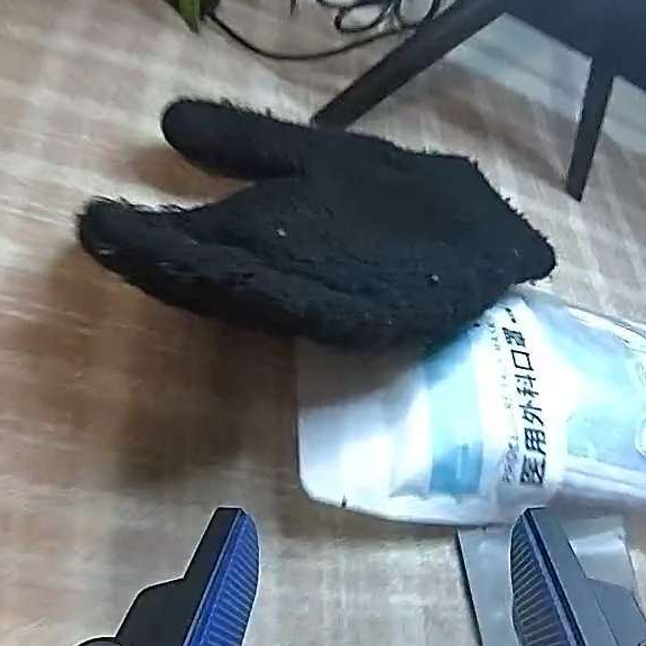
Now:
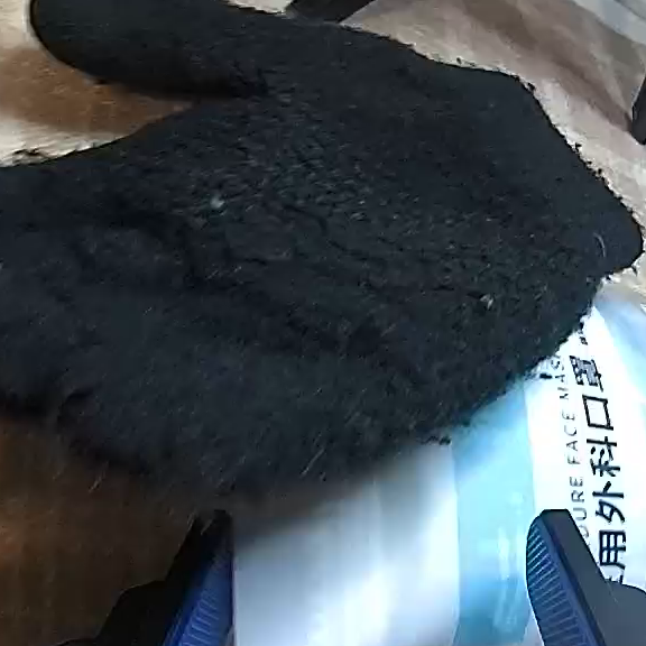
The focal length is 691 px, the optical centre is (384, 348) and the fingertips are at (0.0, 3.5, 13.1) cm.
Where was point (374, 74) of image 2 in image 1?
[368, 160]
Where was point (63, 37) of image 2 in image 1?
[185, 140]
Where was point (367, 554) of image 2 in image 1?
[375, 423]
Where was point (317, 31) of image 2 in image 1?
[332, 135]
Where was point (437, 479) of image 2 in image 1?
[415, 385]
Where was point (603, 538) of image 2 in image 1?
[527, 432]
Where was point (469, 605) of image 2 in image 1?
[438, 461]
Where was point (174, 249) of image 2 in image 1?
[260, 255]
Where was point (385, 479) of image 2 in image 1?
[384, 384]
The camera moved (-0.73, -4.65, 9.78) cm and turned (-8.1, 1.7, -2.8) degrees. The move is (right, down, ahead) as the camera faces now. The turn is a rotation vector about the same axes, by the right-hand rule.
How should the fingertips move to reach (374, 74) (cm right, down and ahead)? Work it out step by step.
Match in image 1: (368, 160)
Lens distortion: too large to triangulate
Depth by eye ≈ 16.2 cm
Right of the camera ≈ -0.3 cm
Down from the camera ≈ -6.8 cm
Offset = (right, down, depth) - fingertips = (-0.3, -6.8, 16.2) - (0.0, 3.5, 13.1) = (-0.3, -10.3, 3.1) cm
Would the fingertips close on that exact spot? no
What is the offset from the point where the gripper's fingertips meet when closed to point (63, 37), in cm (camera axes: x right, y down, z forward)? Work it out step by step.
Match in image 1: (185, 140)
Lens distortion: too large to triangulate
Depth by eye ≈ 12.2 cm
Right of the camera ≈ -6.7 cm
Down from the camera ≈ -6.5 cm
Offset = (right, down, depth) - fingertips = (-6.7, -6.5, 12.2) - (0.0, 3.5, 13.1) = (-6.7, -10.0, -0.9) cm
Would the fingertips close on that exact spot? no
